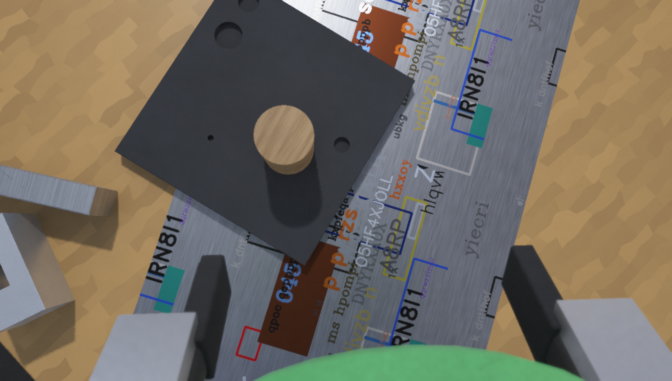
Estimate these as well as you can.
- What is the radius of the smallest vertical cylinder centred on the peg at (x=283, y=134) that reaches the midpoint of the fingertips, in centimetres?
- Approx. 7 cm
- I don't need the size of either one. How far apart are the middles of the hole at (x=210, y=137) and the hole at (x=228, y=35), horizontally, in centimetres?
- Approx. 7 cm
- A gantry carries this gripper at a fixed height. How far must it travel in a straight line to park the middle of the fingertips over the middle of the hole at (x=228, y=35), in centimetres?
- Approx. 16 cm
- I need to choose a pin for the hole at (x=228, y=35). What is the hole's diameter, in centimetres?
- Approx. 2 cm
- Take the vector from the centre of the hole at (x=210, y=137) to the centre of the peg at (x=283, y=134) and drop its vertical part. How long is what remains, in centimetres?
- Approx. 5 cm
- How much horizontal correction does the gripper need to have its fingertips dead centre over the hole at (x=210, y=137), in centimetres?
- Approx. 11 cm
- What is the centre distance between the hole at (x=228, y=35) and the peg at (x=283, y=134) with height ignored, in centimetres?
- Approx. 9 cm
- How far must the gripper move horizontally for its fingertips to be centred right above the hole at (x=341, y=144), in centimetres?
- Approx. 7 cm
